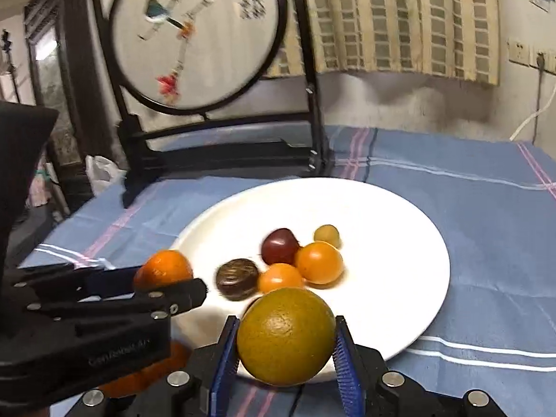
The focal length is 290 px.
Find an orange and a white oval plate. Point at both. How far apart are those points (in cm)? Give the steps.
Orange: pixel (318, 262), depth ≈ 23.5 cm
White oval plate: pixel (389, 294), depth ≈ 23.4 cm
Difference across the image ≈ 6.7 cm
Depth difference = 23.5 - 23.4 = 0.1 cm
Straight-line distance = √(difference across the image² + depth difference²) = √(6.7² + 0.1²) = 6.7 cm
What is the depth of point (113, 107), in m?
1.264
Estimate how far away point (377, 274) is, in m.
0.254
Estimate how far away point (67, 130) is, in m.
1.193
